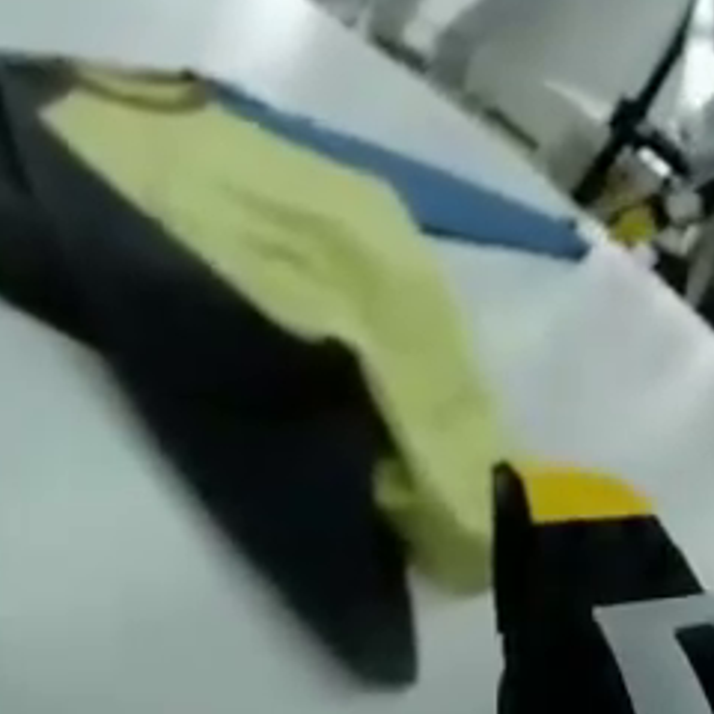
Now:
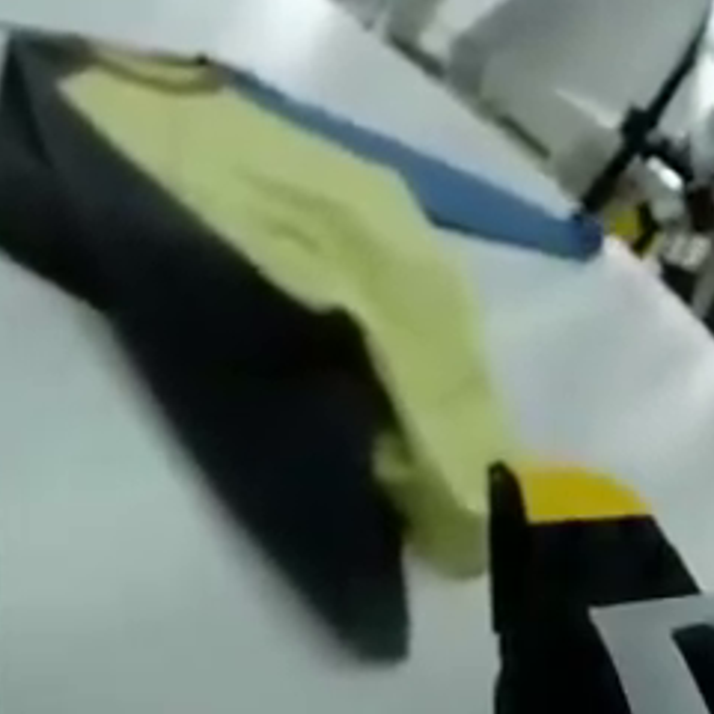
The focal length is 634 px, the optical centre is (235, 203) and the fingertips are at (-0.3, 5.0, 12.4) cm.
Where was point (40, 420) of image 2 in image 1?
[33, 445]
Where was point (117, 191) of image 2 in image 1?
[103, 222]
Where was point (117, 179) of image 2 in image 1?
[103, 209]
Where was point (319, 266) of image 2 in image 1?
[310, 286]
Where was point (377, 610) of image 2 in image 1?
[382, 637]
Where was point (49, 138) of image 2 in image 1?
[32, 168]
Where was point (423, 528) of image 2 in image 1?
[426, 551]
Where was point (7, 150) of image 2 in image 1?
out of view
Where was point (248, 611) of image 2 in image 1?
[247, 637]
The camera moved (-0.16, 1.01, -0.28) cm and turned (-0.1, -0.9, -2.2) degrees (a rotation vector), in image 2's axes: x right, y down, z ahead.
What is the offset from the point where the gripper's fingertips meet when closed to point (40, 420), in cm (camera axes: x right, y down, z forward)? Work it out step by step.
In image 1: (33, 445)
Lens distortion: too large to triangulate
Estimated depth ≈ 19.2 cm
Right of the camera ≈ -6.4 cm
Down from the camera ≈ 7.1 cm
From the fingertips = (right, down, depth) - fingertips = (-6.4, 7.1, 19.2) - (-0.3, 5.0, 12.4) = (-6.1, 2.1, 6.8) cm
Is that point where the fingertips would close? no
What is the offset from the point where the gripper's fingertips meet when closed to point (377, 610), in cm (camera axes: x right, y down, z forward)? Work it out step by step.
In image 1: (382, 637)
Lens distortion: too large to triangulate
Estimated depth ≈ 18.0 cm
Right of the camera ≈ 4.8 cm
Down from the camera ≈ 13.9 cm
From the fingertips = (right, down, depth) - fingertips = (4.8, 13.9, 18.0) - (-0.3, 5.0, 12.4) = (5.1, 8.9, 5.6) cm
Is that point where the fingertips would close? no
